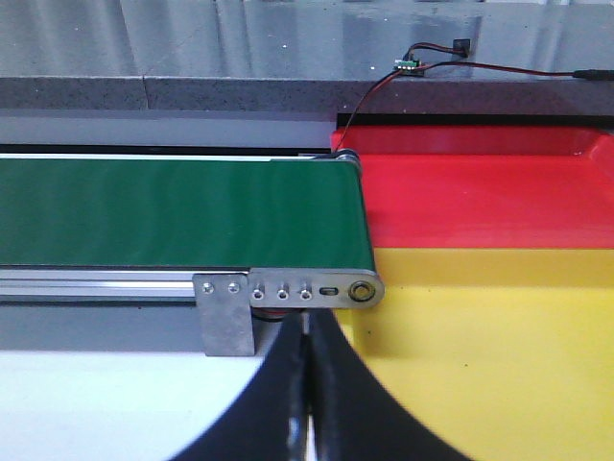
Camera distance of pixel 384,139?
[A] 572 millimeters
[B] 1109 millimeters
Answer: A
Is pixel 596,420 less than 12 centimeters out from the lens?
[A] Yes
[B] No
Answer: B
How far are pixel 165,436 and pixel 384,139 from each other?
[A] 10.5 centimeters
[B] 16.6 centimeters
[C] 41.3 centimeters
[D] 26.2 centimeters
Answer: C
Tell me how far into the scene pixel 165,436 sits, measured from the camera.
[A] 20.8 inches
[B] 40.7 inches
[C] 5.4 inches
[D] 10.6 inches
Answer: D
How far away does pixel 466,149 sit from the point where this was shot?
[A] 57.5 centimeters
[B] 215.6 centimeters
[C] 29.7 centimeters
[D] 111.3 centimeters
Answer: A
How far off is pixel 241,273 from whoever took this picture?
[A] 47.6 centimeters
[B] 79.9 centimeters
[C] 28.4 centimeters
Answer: C
